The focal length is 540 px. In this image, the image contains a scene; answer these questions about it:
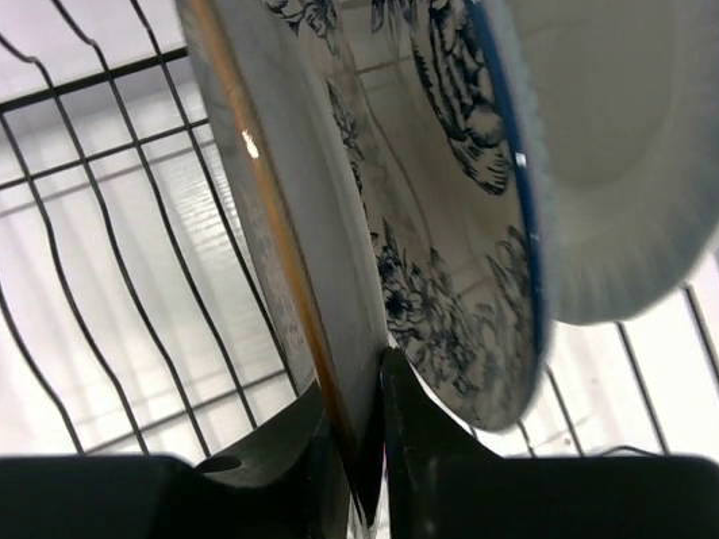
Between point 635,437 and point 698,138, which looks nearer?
point 698,138

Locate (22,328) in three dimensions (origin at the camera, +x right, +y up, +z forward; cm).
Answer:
(-16.8, -3.0, 27.3)

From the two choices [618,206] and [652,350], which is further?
[652,350]

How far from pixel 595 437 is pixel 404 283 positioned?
16.4 centimetres

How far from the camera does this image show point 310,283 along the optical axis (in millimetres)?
93

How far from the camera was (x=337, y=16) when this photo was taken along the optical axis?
0.200 m

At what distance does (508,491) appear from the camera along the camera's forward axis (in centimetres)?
3.2

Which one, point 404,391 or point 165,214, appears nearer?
point 404,391

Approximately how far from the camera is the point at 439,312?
0.690ft

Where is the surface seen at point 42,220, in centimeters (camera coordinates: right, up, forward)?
(-16.0, 2.4, 27.8)

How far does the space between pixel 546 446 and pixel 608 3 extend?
0.782 feet

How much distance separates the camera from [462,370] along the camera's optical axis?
195 mm

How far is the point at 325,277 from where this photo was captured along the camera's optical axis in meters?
0.101

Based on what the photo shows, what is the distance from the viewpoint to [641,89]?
0.484 feet

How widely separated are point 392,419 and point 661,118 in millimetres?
112

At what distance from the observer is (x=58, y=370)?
0.898 ft

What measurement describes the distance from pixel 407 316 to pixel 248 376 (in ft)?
0.315

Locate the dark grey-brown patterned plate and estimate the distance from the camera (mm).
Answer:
(279, 208), 87 mm
